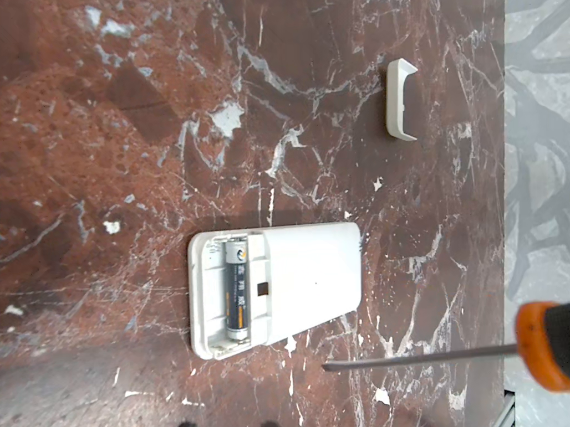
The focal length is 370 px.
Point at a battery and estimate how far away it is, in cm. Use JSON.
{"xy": [237, 308], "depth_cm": 17.3}
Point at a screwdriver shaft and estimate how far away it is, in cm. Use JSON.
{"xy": [337, 365], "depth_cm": 25.2}
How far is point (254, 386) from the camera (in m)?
0.200
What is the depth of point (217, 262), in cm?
17.3
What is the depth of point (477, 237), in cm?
46.9
